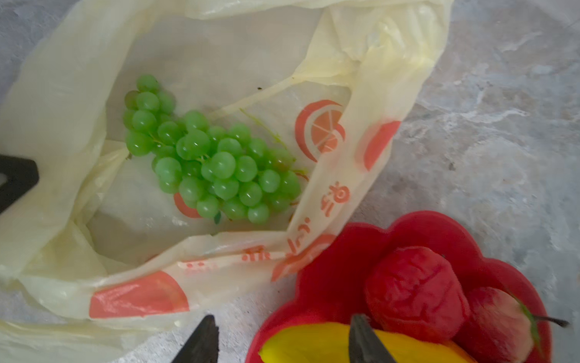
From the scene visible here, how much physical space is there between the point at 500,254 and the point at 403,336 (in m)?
0.184

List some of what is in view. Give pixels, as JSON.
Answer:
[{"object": "thin pale-yellow plastic bag", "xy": [58, 93]}]

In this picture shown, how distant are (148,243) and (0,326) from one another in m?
0.095

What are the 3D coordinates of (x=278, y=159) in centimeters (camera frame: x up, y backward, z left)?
(1.7, -22.1, 1.0)

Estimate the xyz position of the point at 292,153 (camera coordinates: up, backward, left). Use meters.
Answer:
(0.026, -0.262, -0.002)

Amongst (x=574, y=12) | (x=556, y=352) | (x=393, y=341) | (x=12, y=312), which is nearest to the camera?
(x=393, y=341)

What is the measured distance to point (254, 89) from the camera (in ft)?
0.883

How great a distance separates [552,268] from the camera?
286mm

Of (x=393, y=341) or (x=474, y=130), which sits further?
(x=474, y=130)

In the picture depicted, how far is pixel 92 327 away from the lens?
0.585ft

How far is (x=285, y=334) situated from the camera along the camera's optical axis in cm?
16.6

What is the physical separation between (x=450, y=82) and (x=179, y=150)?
1.025 feet

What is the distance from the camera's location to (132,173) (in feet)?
0.766

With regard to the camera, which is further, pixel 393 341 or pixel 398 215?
pixel 398 215

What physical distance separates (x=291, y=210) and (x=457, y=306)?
0.141 m

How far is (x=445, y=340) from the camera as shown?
0.616 ft

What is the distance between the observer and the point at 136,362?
0.205 metres

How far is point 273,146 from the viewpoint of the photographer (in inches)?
10.24
